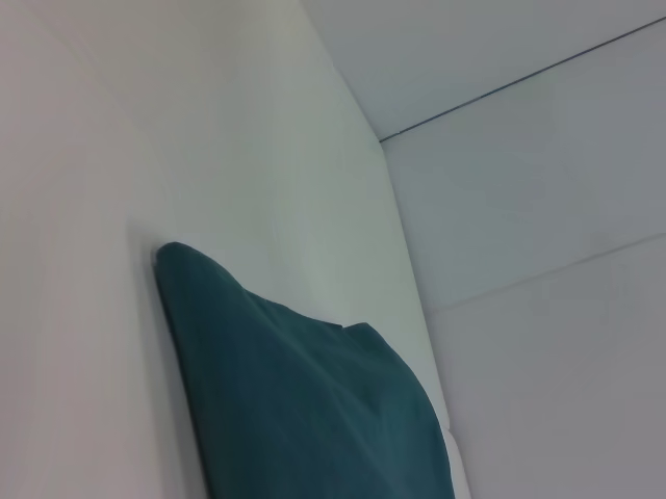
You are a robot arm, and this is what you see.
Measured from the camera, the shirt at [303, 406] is 12.3 inches away.
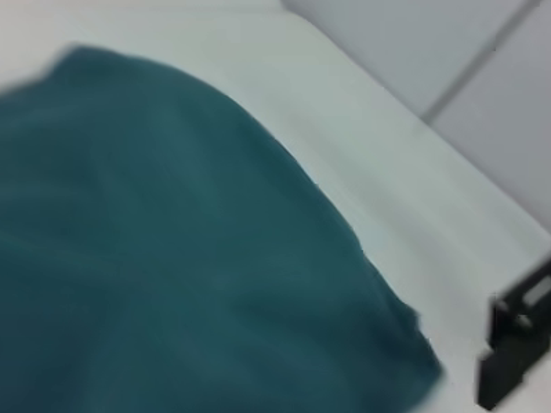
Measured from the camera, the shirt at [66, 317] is 9.6 inches away.
